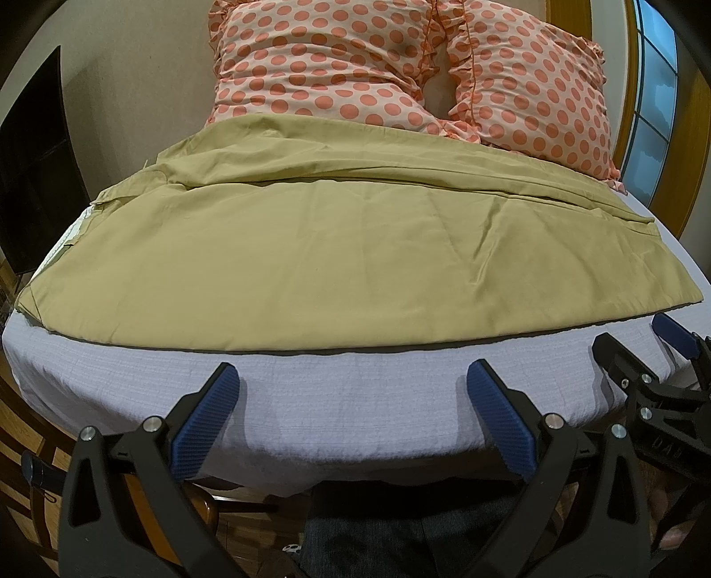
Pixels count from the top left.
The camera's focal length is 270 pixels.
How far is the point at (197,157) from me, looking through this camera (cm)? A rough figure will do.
28 centimeters, roughly.

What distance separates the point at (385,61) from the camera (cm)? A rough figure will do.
Approximately 38 centimeters.

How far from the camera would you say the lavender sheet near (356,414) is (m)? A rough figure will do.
Looks like 0.10 meters.

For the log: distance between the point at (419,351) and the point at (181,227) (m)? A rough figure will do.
It comes to 0.21 meters.

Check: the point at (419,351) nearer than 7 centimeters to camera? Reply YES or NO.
NO

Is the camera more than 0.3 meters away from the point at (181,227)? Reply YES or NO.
NO

